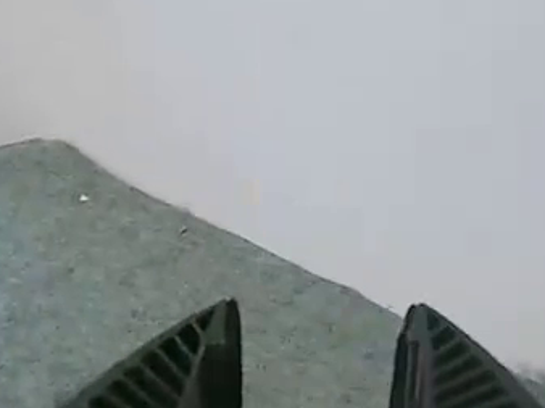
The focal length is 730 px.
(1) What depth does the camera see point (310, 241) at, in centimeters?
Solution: around 54.0 cm
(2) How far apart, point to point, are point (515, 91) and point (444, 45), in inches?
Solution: around 1.9 in
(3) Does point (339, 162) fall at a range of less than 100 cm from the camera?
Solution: yep
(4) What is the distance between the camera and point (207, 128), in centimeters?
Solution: around 56.6 cm
